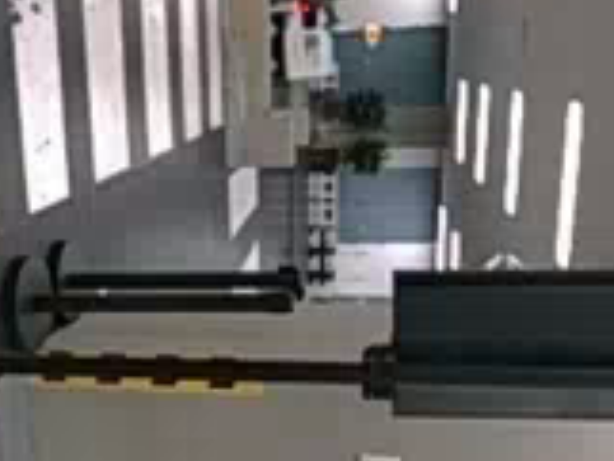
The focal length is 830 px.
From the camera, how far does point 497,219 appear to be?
8.636 metres

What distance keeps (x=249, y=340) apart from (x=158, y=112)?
2147 millimetres

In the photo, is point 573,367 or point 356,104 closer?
point 573,367

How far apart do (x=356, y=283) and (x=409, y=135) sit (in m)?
2.021

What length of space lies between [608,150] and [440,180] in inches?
211.09

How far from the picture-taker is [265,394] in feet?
8.636

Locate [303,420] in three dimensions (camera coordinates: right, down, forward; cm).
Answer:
(-1.7, 61.6, 264.4)

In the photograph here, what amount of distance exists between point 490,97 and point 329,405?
24.164ft

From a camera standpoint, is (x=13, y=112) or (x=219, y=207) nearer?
(x=13, y=112)

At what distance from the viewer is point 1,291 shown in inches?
99.00

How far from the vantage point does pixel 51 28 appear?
2.979 meters

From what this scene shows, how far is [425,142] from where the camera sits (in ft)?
36.434

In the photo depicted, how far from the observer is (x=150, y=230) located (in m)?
4.433

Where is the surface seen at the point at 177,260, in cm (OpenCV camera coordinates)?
(-81.4, 19.1, 509.0)

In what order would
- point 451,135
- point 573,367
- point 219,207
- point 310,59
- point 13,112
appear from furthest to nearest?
point 451,135 > point 310,59 > point 219,207 > point 13,112 > point 573,367

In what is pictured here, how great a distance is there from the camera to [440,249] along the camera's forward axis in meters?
11.110

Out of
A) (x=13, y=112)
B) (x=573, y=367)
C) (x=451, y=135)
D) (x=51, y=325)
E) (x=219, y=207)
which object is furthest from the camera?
(x=451, y=135)

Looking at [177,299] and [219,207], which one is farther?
[219,207]

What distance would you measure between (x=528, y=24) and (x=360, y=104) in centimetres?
324.3

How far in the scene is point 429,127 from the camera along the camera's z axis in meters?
11.089

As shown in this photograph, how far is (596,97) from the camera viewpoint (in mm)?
6065

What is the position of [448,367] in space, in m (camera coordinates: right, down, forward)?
(0.292, 0.295, 1.799)

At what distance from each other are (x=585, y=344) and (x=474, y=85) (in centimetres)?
867.4
